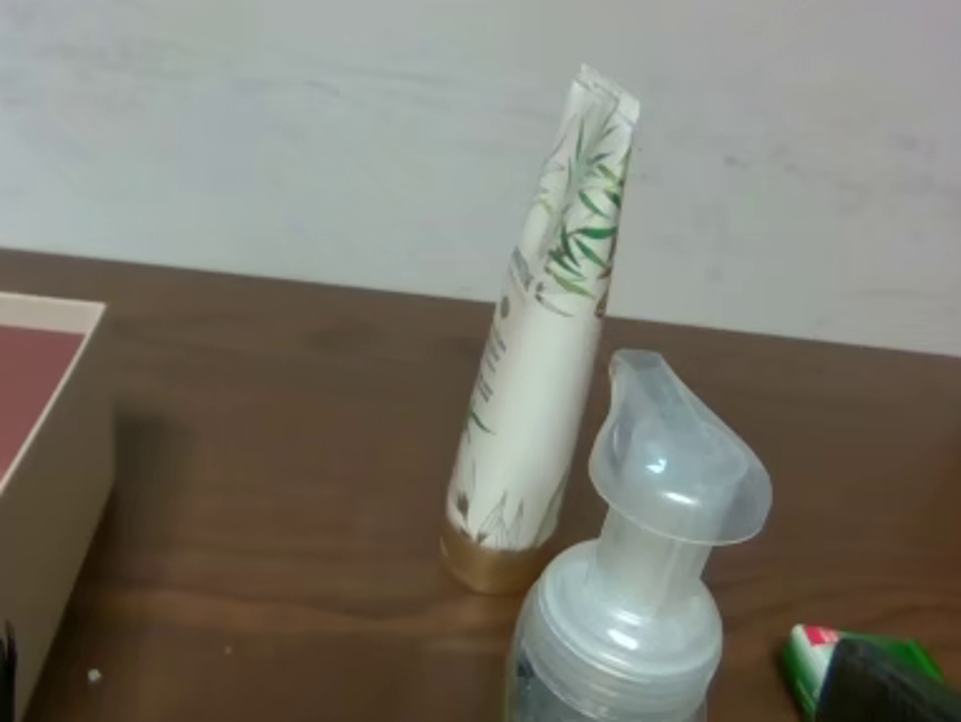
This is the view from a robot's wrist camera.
Which of the pump bottle near column 625, row 632 or the pale tube near column 542, row 330 would a ball rolled straight from the camera at constant speed hit first, if aimed at each in turn? Format: JSON
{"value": "the pump bottle"}
Viewing this photo on a small screen that starts at the top and scrolls down, which of the pale tube near column 542, row 330 or the pump bottle near column 625, row 632 comes into view last? Format: JSON
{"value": "the pump bottle"}
If this photo were printed on thin paper and viewed from the back against a light, which side would the pump bottle near column 625, row 632 be on, left or right? Format: JSON
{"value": "left"}
Would the pump bottle near column 625, row 632 need a longer hook than the pale tube near column 542, row 330 to pull it in to the camera? Format: JSON
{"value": "no"}
